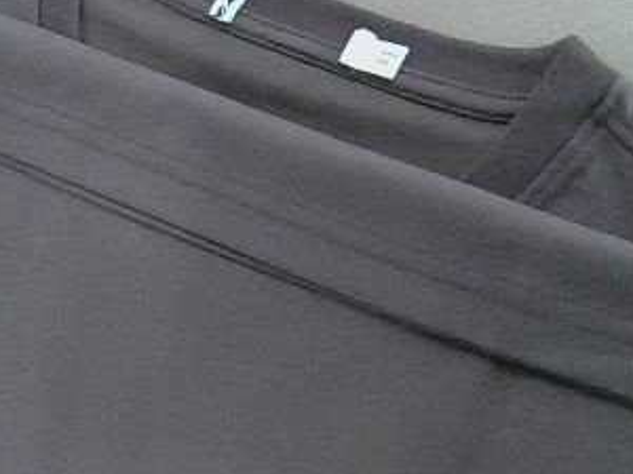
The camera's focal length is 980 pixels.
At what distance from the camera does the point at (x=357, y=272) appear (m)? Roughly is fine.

0.30

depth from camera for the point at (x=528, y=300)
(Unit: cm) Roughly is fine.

29

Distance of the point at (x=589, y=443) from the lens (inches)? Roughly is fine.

11

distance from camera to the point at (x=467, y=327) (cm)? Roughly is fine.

30

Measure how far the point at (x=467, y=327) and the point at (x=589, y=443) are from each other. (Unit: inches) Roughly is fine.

2

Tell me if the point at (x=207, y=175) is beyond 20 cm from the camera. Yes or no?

Yes.

